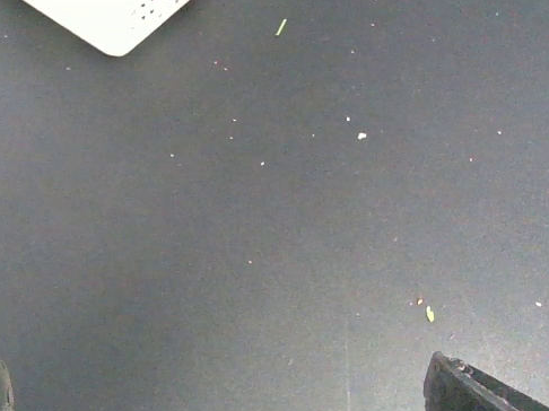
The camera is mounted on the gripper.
how should u move the fingers to reach the basket at pixel (111, 3) (side, height, depth)
7.9 cm to the left; 7.9 cm up; 27.3 cm forward
